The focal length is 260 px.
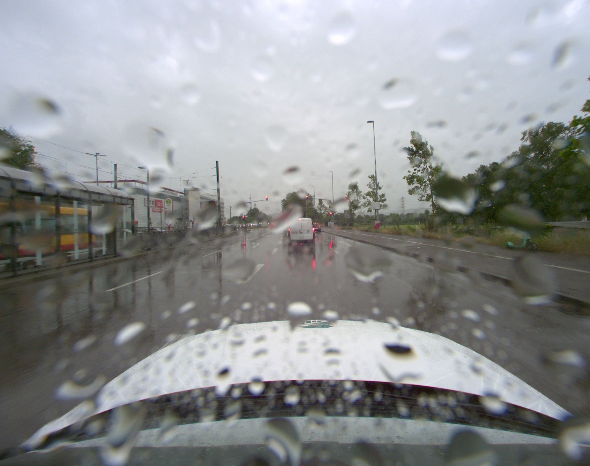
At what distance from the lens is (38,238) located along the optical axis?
841 cm

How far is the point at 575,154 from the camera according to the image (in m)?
7.57

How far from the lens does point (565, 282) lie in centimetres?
525

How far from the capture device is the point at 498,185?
37.3 m

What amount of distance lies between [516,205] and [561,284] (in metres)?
42.7

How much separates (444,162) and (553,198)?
30857mm

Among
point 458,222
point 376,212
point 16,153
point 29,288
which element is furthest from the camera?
point 458,222

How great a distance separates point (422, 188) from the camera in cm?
1954

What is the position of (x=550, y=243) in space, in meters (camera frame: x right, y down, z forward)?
(9.30, 0.37, 9.02)

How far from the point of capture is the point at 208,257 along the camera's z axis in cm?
1170

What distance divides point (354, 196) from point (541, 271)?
126 feet

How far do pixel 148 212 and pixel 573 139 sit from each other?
1829cm

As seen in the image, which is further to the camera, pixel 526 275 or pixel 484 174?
pixel 484 174

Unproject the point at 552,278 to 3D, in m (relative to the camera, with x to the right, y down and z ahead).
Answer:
(5.86, 1.01, 5.69)

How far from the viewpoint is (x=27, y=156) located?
124 ft

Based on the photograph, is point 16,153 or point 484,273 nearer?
point 484,273

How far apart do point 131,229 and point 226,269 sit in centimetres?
744

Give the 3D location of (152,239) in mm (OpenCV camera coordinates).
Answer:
(-7902, 342, 15042)

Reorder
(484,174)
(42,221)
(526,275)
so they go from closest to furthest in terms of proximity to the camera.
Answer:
(526,275) → (42,221) → (484,174)

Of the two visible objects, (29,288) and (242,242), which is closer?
(29,288)

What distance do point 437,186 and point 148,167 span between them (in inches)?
734

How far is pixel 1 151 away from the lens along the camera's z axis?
3435 cm

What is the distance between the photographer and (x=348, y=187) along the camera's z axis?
145 ft
